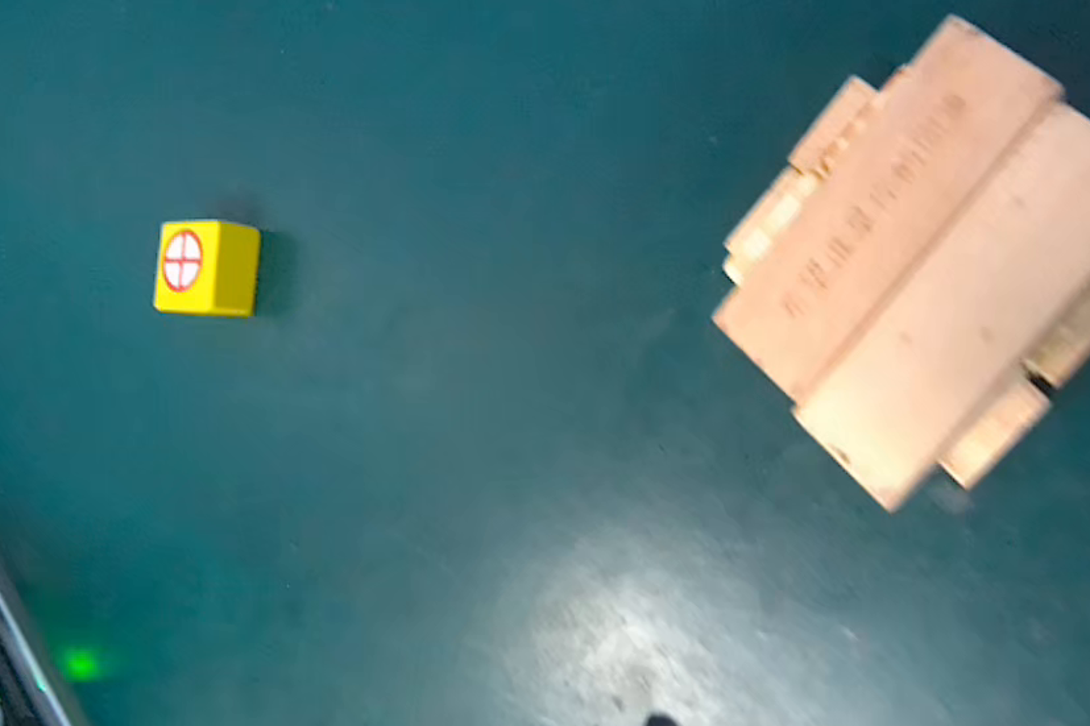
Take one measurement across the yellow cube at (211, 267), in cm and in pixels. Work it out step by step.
Real size: about 3.4 cm
Edges: (157, 263), (256, 271)
Apparent size = sqrt((256 - 157)^2 + (271 - 263)^2) = 99 px
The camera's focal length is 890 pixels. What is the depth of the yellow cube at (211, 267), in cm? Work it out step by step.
Distance from the camera = focal length * real size / apparent size = 890 * 3.4 / 99 = 30.6 cm
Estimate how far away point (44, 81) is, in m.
0.40
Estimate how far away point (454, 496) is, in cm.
26.6
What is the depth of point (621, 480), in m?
0.24
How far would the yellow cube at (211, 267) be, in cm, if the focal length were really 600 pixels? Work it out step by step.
Distance from the camera = focal length * real size / apparent size = 600 * 3.4 / 99 = 20.6 cm
